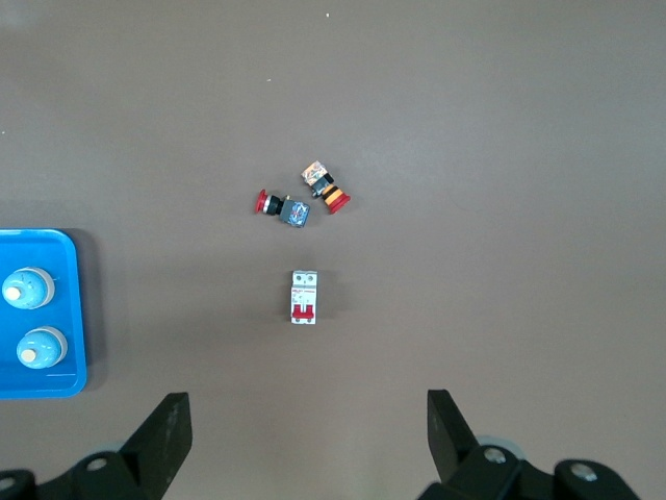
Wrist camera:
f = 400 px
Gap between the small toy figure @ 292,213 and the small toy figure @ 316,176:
1.8 centimetres
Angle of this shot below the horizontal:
83°
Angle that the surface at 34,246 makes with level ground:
2°
